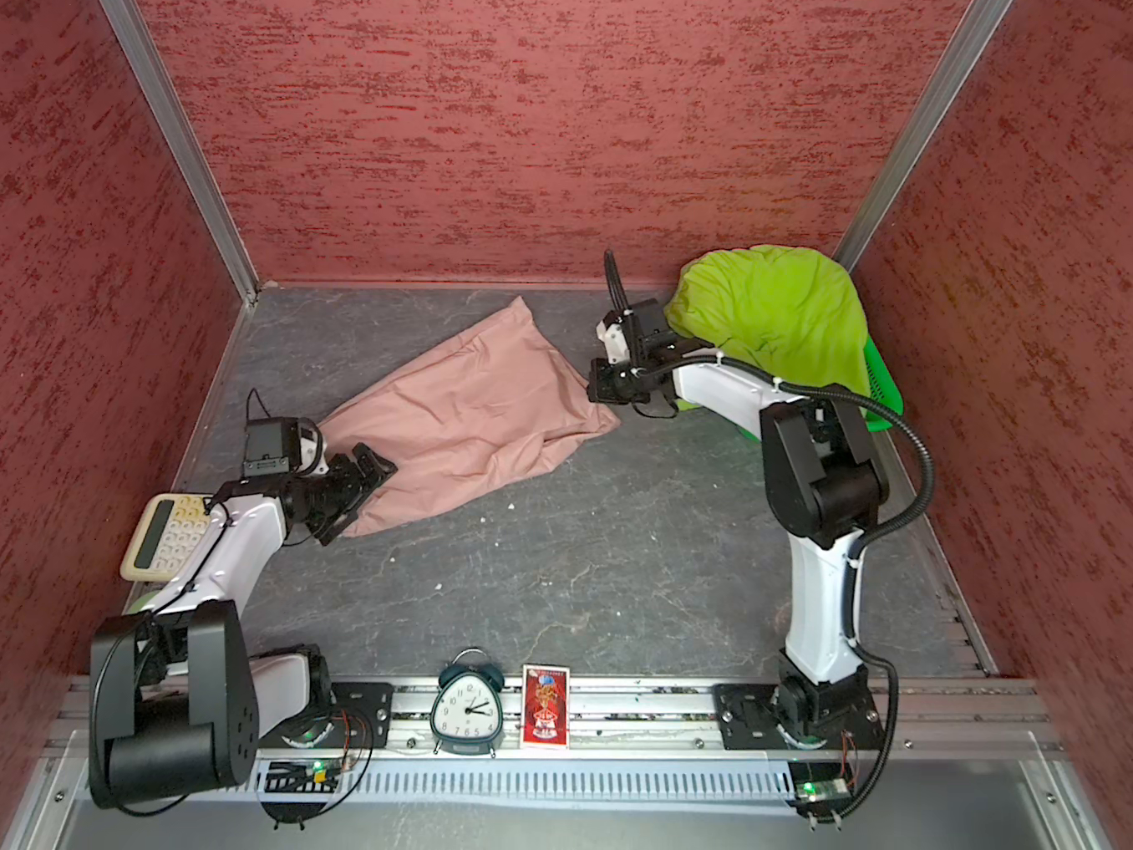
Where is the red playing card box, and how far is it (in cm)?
(545, 715), 74.1 cm
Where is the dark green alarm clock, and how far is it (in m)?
(468, 705), 0.726 m
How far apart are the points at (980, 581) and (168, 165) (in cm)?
139.9
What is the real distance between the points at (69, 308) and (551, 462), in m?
0.70
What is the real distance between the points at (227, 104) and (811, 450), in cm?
96.8
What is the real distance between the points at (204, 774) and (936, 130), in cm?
122.0
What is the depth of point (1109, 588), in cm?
68.2
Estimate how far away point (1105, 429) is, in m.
0.69
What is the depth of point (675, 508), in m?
0.94
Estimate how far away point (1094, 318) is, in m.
0.70
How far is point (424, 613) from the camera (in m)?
0.84
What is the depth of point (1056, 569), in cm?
74.7
